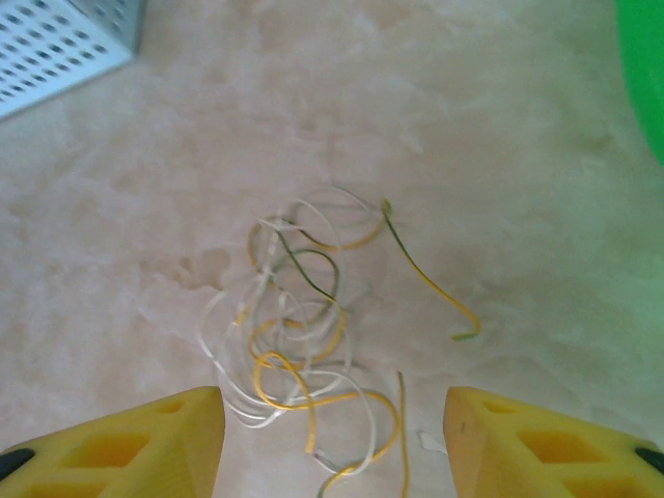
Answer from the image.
**Question:** The white basket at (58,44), relative to the gripper: left side or right side?
**Answer:** Left.

**Question:** camera view, up or down, to get the fingers pointed at the white basket
**Answer:** Up.

**Question:** What is the forward (approach-axis) distance from the jaw tips to the white basket (centimeters)?
**Answer:** About 29.0cm.

